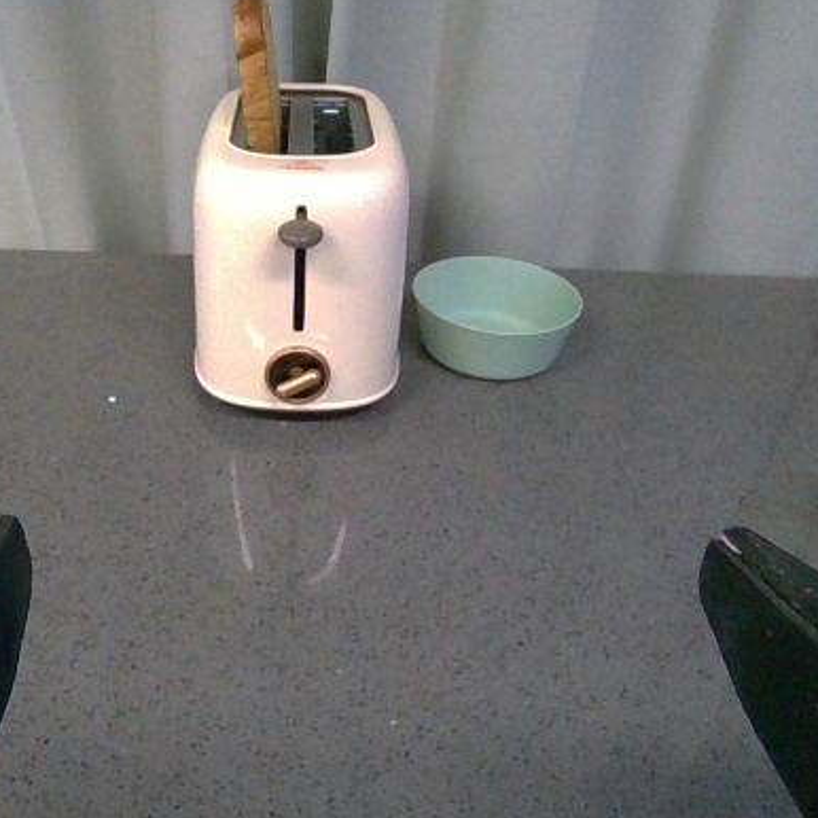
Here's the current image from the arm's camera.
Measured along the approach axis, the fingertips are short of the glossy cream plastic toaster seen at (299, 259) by 36.1 centimetres.
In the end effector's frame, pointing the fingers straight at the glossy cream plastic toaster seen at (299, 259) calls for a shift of 0.1 centimetres to the right and 11.0 centimetres down.
